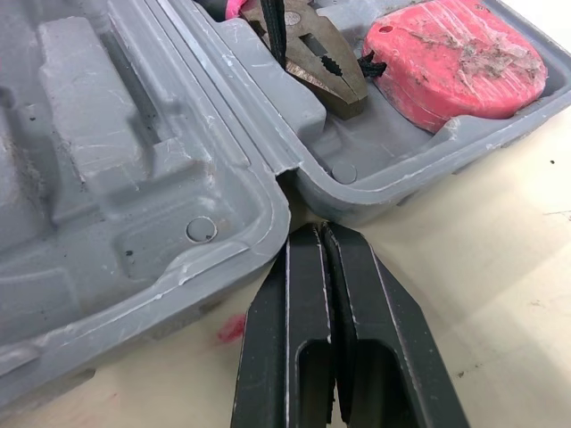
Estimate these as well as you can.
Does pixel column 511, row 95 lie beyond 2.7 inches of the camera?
yes

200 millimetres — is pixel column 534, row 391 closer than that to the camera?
yes

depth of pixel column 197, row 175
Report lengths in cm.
9.6

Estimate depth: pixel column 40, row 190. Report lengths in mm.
88

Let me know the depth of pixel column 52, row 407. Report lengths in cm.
7.2

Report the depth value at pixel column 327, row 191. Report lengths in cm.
8.5

